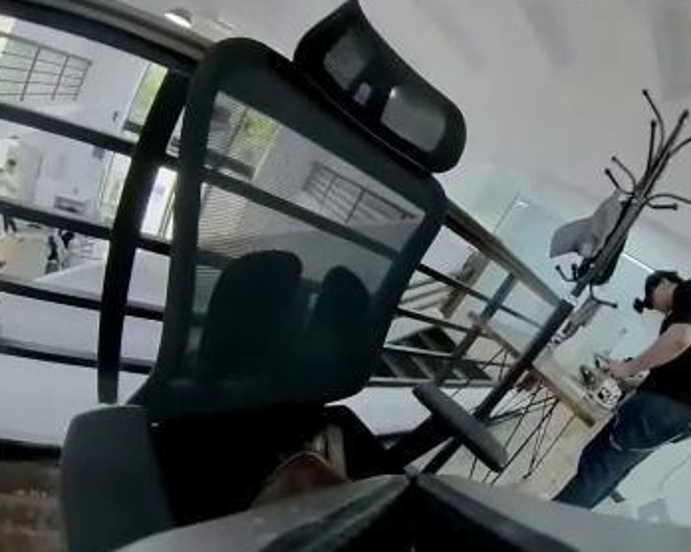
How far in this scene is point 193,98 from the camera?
33.1 centimetres

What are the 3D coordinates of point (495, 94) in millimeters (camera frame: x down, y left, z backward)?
(-2446, -1821, -3370)

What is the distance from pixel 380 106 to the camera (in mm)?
482

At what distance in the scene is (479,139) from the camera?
3.589 meters

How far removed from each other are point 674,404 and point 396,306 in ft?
3.669

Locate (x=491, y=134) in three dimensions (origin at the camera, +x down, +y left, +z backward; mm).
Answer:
(-1895, -1786, -3454)

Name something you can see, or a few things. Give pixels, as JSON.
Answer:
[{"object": "bag", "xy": [288, 471]}]

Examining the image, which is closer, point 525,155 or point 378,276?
point 378,276

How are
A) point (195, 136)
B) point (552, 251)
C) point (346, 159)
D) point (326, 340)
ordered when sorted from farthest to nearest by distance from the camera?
point (552, 251), point (326, 340), point (346, 159), point (195, 136)

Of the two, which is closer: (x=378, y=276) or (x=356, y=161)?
(x=356, y=161)

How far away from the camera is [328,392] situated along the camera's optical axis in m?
0.580

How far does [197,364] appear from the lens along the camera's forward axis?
40.8cm

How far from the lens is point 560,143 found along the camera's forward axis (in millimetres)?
2745

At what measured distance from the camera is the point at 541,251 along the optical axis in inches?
122.42

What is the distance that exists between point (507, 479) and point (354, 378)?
1433 mm

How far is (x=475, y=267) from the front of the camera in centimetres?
304.4

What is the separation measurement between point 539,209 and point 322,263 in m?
3.664

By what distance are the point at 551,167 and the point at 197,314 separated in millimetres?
3711
